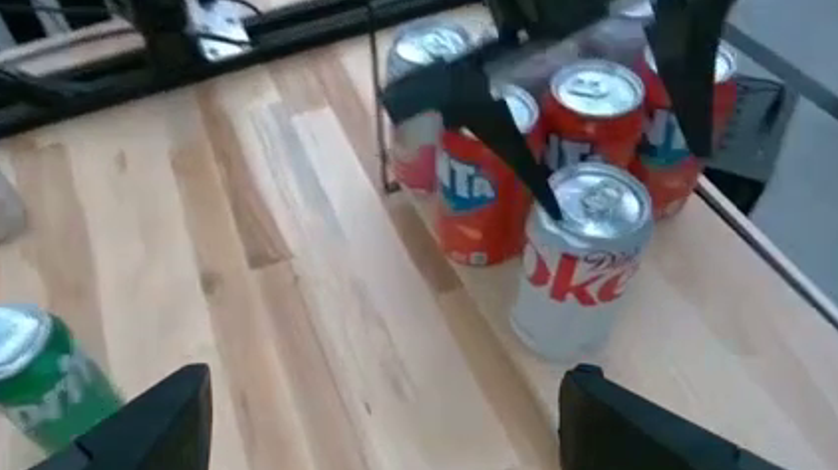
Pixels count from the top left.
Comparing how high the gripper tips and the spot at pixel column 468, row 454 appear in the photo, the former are higher.
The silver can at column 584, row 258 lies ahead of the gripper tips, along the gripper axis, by 23.5 centimetres.
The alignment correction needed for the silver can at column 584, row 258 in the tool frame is 12.5 centimetres right and 5.2 centimetres down.
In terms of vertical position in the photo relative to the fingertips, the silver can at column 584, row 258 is further up.
